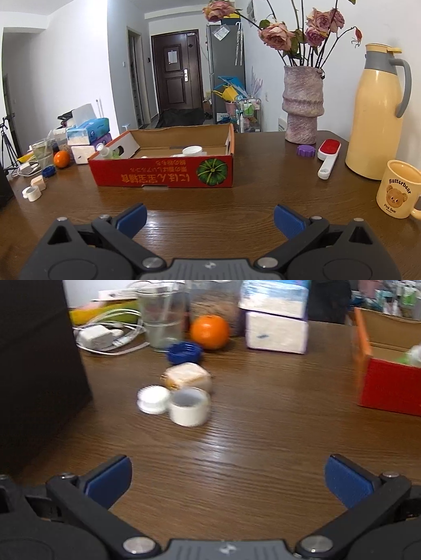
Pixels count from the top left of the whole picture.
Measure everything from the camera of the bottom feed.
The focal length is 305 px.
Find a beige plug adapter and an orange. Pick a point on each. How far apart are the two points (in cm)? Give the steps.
Beige plug adapter: at (188, 375), depth ≈ 37.7 cm
Orange: at (209, 331), depth ≈ 49.5 cm
Offset across the image ≈ 7.8 cm
Depth offset = 49.5 - 37.7 = 11.8 cm
Total distance = √(offset across the image² + depth offset²) = √(7.8² + 11.8²) = 14.1 cm
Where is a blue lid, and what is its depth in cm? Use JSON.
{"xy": [184, 352], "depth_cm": 48.8}
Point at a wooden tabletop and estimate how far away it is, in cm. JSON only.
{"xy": [263, 437], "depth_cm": 32.9}
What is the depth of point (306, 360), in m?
0.490
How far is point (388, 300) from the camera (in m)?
1.995
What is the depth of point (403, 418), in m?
0.349
